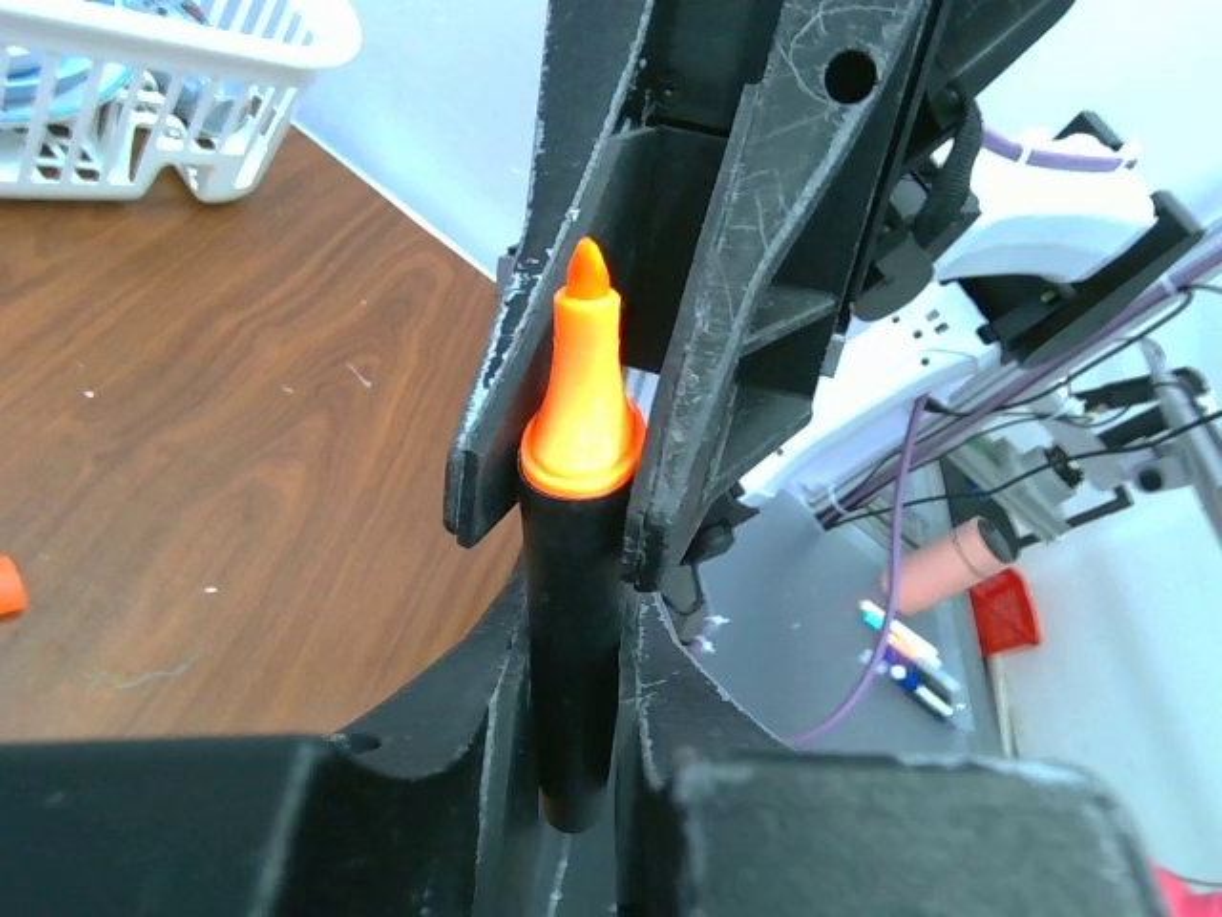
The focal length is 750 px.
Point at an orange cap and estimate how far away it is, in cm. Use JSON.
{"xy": [583, 440], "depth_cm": 8.8}
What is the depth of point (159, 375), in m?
0.470
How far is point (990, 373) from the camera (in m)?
0.745
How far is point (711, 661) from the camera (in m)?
0.641
